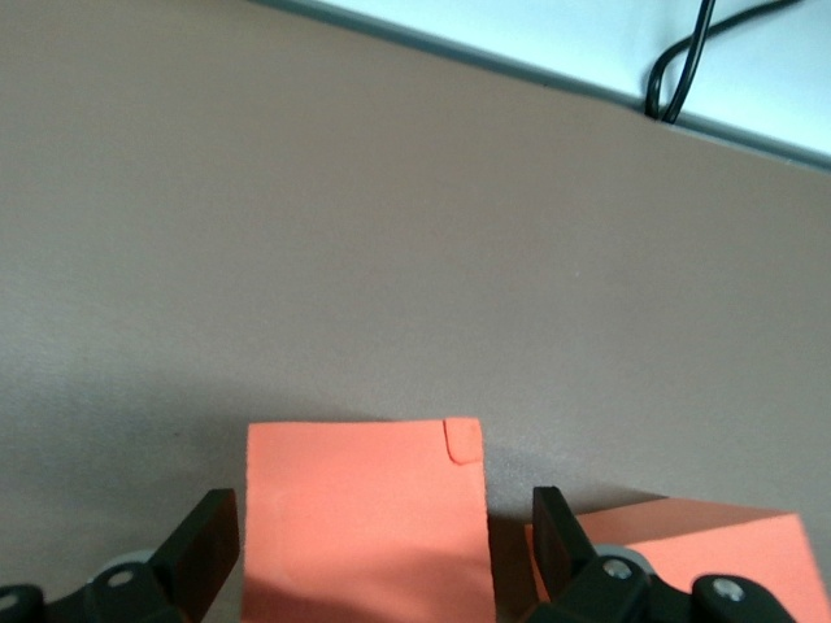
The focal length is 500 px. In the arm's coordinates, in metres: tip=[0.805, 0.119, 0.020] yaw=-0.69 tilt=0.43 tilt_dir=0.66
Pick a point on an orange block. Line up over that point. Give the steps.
Orange block: at (368, 519)
Where the gripper would land: (385, 496)
Gap right in the image ≈ -0.006 m
Gap up in the image ≈ -0.004 m
Image right, in the arm's axes = (cos(yaw), sin(yaw)) = (cos(-0.69), sin(-0.69)) = (0.771, -0.637)
Image up, in the arm's axes = (-sin(yaw), cos(yaw)) = (0.637, 0.771)
Move = gap right · image right + gap up · image up = -0.006 · (0.771, -0.637) + (-0.004) · (0.637, 0.771) = (-0.007, 0.001) m
Target = tip + move = (0.805, 0.119) + (-0.007, 0.001) = (0.798, 0.120) m
Length of the move = √((-0.007)² + 0.001²) = 0.007 m
Already lined up (within 0.02 m)? 0.007 < 0.02, so yes
